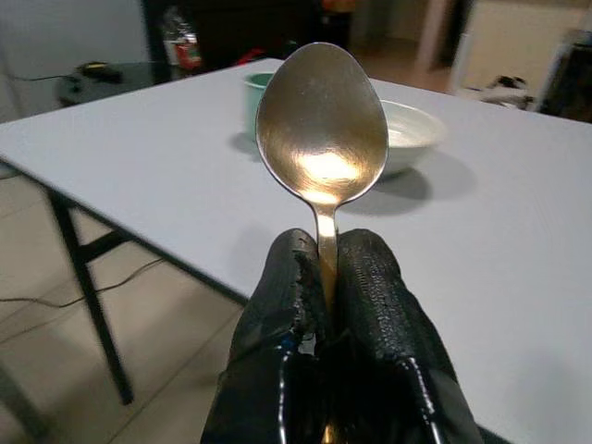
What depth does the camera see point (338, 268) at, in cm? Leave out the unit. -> 9.3
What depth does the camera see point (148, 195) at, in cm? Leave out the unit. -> 38.5
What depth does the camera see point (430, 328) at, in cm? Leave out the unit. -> 6.6
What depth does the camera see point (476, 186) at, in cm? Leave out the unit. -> 43.5
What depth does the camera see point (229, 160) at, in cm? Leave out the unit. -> 45.9
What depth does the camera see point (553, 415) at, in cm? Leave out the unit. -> 21.2
